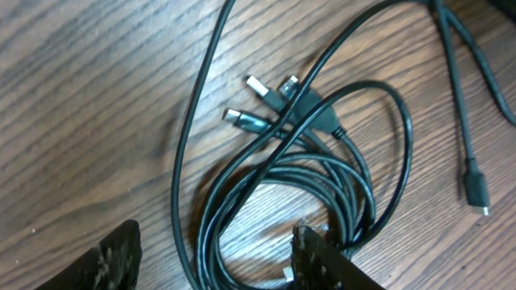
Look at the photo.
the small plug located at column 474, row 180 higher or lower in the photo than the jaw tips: Higher
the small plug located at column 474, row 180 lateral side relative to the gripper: Right
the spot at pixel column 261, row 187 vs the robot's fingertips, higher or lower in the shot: Higher
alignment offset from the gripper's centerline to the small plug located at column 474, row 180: 18.0 centimetres right and 5.7 centimetres down
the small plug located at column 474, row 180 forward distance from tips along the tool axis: 11.0 centimetres
